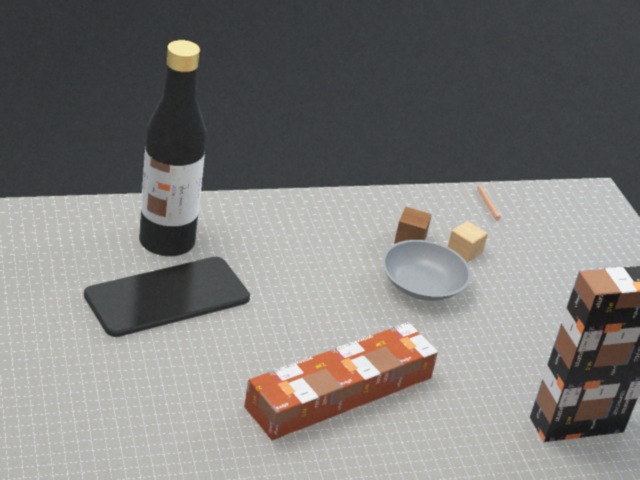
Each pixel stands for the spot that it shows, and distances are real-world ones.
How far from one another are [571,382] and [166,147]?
449 millimetres

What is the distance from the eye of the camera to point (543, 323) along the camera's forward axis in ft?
4.354

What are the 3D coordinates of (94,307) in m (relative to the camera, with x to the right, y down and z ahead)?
(-0.220, 0.066, 1.236)

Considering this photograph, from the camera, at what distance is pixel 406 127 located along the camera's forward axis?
3058 millimetres

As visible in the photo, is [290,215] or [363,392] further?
[290,215]

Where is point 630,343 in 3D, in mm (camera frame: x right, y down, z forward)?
(277, 92, 1131)

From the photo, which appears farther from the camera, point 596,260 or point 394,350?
point 596,260

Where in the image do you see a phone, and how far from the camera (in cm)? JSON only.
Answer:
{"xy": [165, 296], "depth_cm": 126.3}

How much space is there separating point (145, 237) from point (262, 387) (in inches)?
10.40

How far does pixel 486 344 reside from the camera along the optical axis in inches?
50.67

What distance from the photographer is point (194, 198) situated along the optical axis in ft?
4.260

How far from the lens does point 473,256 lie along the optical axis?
1395 millimetres

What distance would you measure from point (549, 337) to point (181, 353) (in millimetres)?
382

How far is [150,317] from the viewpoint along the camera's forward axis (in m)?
1.235

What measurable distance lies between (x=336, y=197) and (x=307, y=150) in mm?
1467

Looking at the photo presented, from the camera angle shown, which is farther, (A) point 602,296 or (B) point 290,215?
(B) point 290,215

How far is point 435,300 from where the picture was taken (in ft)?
4.309

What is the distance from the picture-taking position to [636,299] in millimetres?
1096
